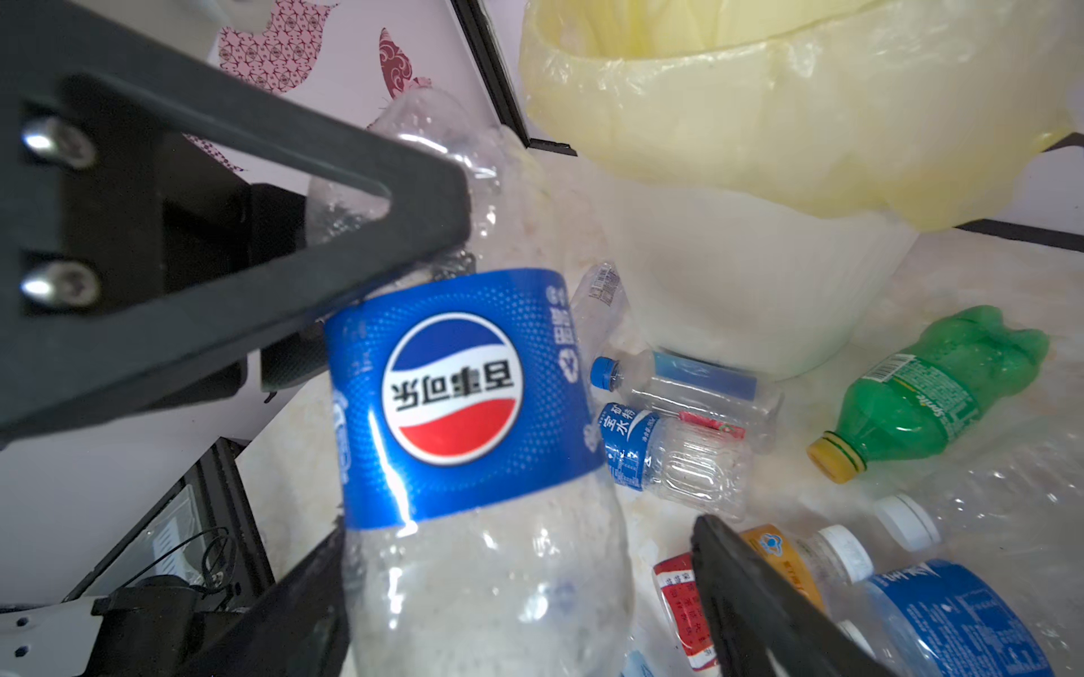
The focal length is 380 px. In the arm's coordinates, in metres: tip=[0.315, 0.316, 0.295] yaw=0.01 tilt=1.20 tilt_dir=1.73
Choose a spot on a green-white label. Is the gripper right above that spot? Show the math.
Green-white label: pixel (905, 370)
Spot straight below the gripper: (650, 622)
Gap right in the picture ≈ 0.214 m
Gap up in the picture ≈ 0.126 m
Picture right, in the arm's axes = (cos(yaw), sin(yaw)) = (cos(0.01), sin(0.01)) = (1.000, 0.010)
Picture up, in the arm's axes = (-sin(yaw), cos(yaw)) = (-0.010, 1.000)
Move = gap right · picture right + gap up · picture up = 0.214 · (1.000, 0.010) + 0.126 · (-0.010, 1.000) = (0.213, 0.128) m
New position = tip + move = (0.315, 0.316) + (0.213, 0.128) = (0.528, 0.444) m
Length of the move = √(0.213² + 0.128²) = 0.249 m
Lined up (within 0.02 m)? 0.249 ≥ 0.02, so no
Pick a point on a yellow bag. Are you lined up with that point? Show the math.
Yellow bag: pixel (830, 106)
Spot straight below the gripper: (650, 622)
Gap right in the picture ≈ 0.122 m
Gap up in the picture ≈ 0.122 m
Picture right, in the arm's axes = (cos(yaw), sin(yaw)) = (cos(0.01), sin(0.01)) = (1.000, 0.010)
Picture up, in the arm's axes = (-sin(yaw), cos(yaw)) = (-0.010, 1.000)
Move = gap right · picture right + gap up · picture up = 0.122 · (1.000, 0.010) + 0.122 · (-0.010, 1.000) = (0.121, 0.123) m
New position = tip + move = (0.315, 0.316) + (0.121, 0.123) = (0.436, 0.439) m
Length of the move = √(0.121² + 0.123²) = 0.173 m
Lined up (within 0.02 m)? 0.173 ≥ 0.02, so no
